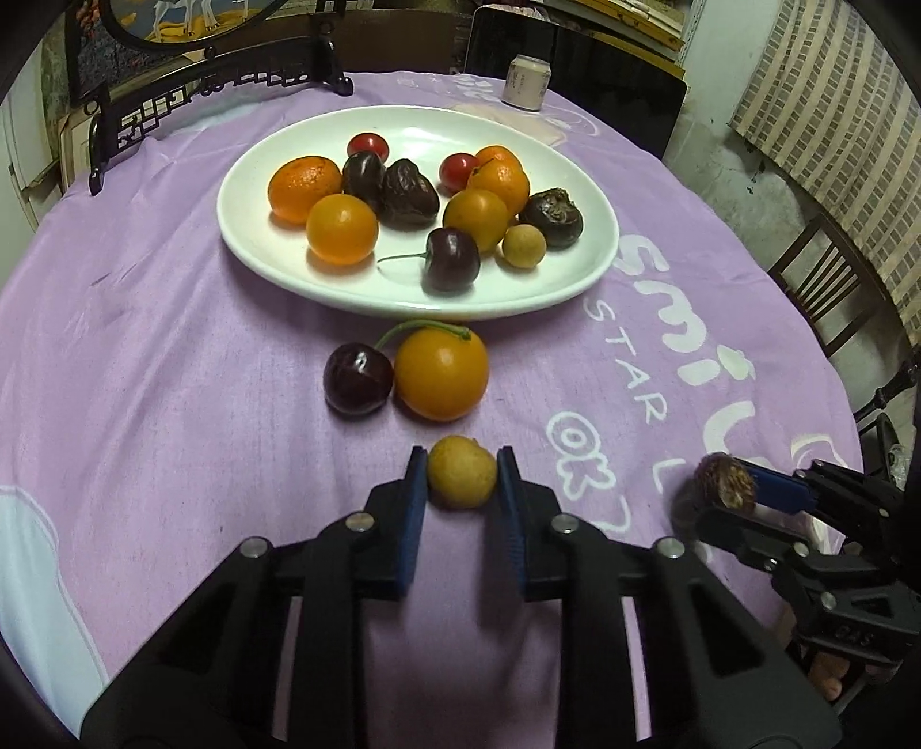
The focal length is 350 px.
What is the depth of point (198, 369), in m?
0.128
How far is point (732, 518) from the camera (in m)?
0.099
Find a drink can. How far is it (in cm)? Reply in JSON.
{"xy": [526, 82], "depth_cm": 39.9}
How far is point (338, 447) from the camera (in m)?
0.127
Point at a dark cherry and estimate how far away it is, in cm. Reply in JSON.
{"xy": [357, 378], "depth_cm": 12.1}
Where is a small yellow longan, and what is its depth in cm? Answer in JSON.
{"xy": [461, 472], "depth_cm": 11.0}
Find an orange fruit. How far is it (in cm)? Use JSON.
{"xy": [440, 375], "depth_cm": 12.3}
